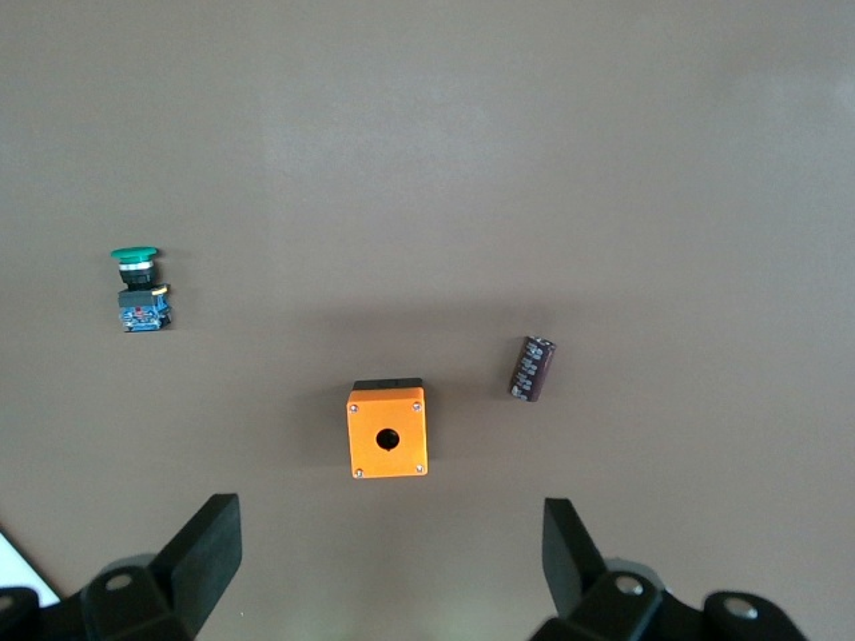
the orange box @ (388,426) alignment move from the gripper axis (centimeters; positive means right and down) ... -3, 7
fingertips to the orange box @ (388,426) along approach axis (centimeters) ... 31
